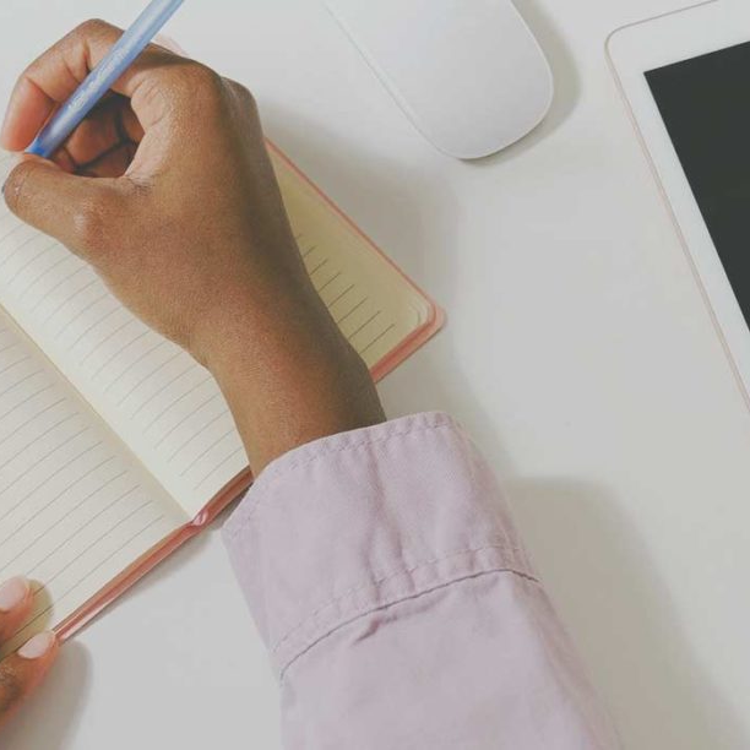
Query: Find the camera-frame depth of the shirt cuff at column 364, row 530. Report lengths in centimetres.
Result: 50 cm
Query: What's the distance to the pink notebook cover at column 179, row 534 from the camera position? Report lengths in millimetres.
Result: 557 mm
